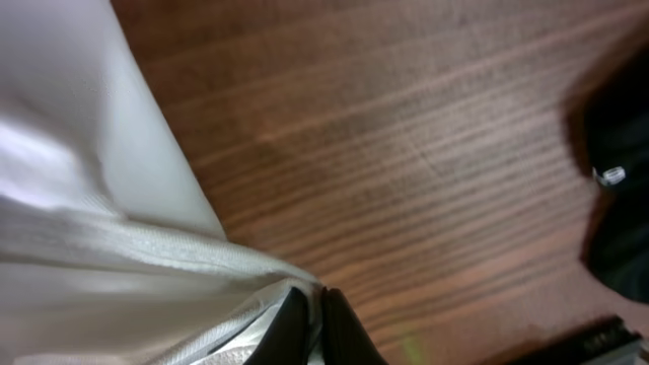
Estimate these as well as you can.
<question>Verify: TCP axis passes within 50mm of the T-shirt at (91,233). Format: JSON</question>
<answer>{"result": false}</answer>
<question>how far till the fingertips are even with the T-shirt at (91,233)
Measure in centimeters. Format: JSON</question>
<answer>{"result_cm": 1.9}</answer>
